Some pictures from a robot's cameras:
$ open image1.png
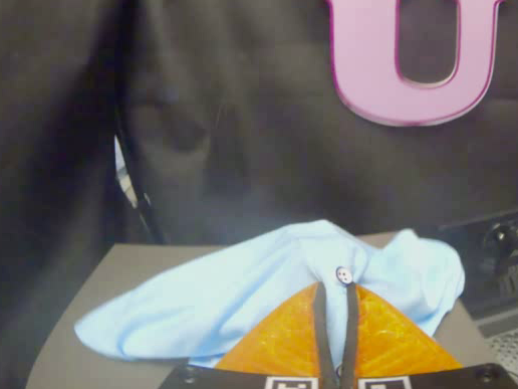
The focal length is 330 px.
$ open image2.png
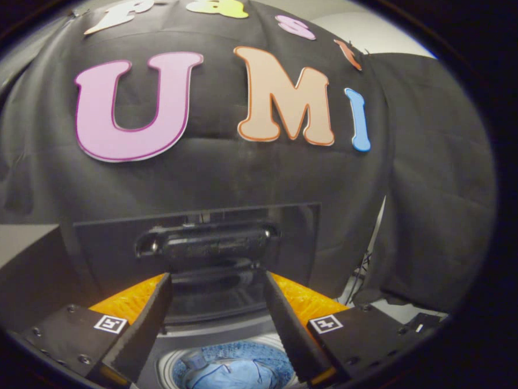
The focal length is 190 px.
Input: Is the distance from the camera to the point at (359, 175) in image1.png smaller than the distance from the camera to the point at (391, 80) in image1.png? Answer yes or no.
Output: no
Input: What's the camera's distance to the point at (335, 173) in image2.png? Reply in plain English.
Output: Around 58.2 cm.
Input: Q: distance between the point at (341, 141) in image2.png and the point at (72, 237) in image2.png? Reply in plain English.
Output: 86.4 cm
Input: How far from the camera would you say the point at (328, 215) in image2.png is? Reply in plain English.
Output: I'd say 61.5 cm.
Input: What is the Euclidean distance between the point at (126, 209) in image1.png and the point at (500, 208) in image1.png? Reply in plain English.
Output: They're about 70.0 cm apart.
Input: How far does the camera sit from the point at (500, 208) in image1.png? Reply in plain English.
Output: About 54.0 cm.
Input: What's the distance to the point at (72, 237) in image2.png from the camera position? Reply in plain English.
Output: I'd estimate 30.3 cm.
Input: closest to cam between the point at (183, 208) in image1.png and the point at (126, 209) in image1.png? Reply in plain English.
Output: The closer one is the point at (126, 209) in image1.png.
